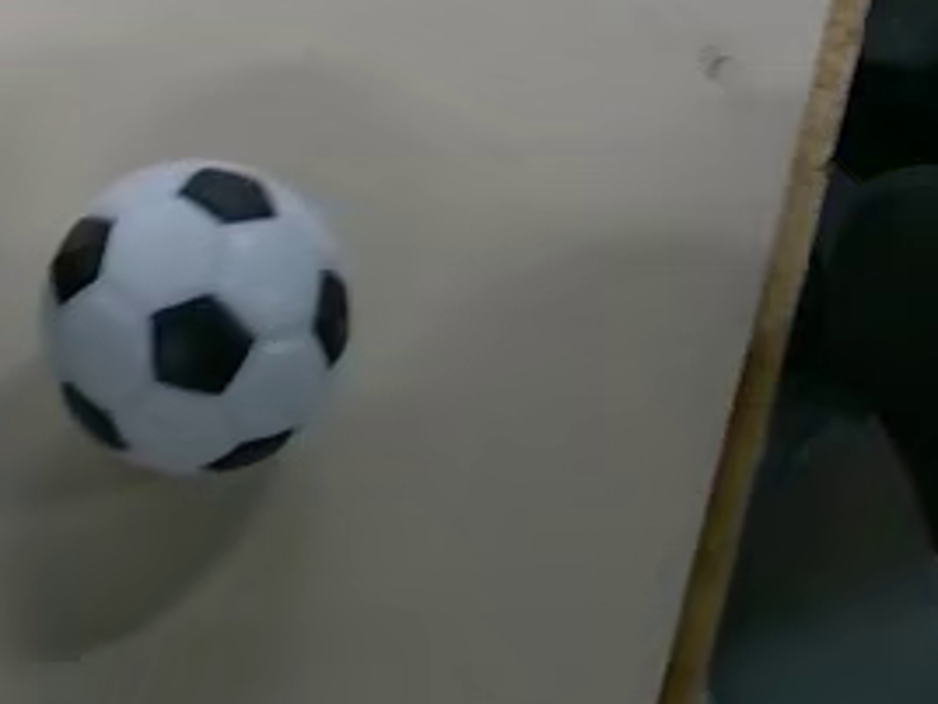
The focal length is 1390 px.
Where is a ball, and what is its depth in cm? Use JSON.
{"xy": [194, 316], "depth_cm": 10.1}
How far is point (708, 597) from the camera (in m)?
0.111
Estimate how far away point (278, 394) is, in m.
0.103
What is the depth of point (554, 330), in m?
0.122
